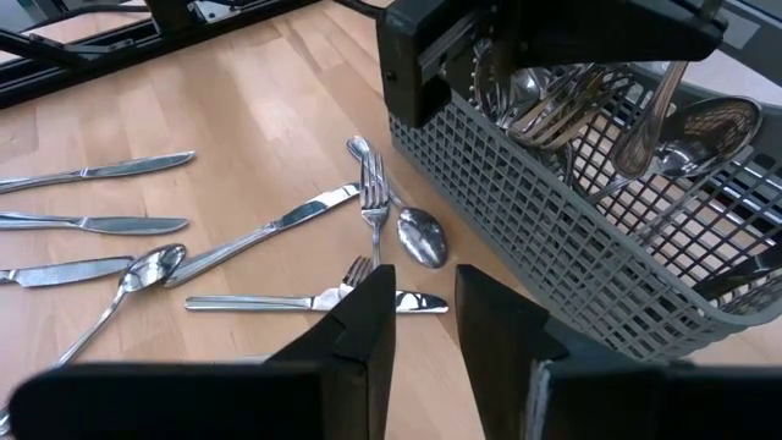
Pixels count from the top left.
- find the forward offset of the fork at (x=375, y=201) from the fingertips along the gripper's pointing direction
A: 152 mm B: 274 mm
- B
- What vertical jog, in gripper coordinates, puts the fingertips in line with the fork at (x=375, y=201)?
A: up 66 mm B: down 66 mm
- B
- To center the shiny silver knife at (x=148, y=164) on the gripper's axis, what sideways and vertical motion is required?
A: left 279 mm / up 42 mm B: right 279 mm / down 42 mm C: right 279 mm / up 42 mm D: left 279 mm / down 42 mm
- D
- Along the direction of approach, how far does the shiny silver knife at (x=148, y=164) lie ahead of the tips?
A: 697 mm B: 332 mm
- B
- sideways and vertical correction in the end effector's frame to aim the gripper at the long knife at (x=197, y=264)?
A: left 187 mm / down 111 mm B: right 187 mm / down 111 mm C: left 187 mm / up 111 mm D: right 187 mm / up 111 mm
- A
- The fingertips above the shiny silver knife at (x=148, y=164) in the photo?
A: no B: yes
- A
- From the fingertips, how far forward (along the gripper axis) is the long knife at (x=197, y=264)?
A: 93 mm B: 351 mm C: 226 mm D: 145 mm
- C
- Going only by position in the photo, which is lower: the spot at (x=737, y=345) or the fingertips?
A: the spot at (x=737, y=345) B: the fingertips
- A
